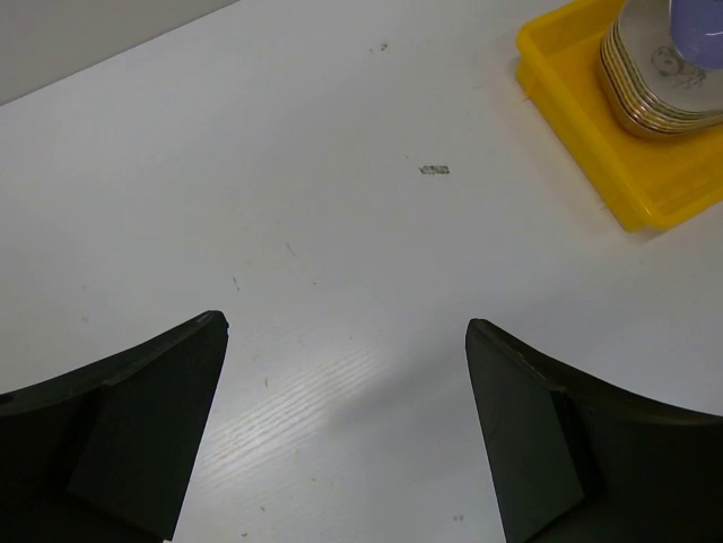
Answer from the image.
Query: How far is the spot at (627,60) away from the spot at (703,326)? Measure in cm. Digits only.
Result: 27.4
Query: Quick one: depth of the spot at (275,516)? Measure in cm. Digits only.
Result: 39.1
Query: Quick check: how far is the spot at (609,273) from the spot at (330,88)? Measure in cm. Digits only.
Result: 35.7
Query: depth of the spot at (330,88)
Measure in cm. Digits only.
Result: 50.0
Query: Need depth of the spot at (609,273) from the camera. Measure in cm. Digits only.
Result: 44.3
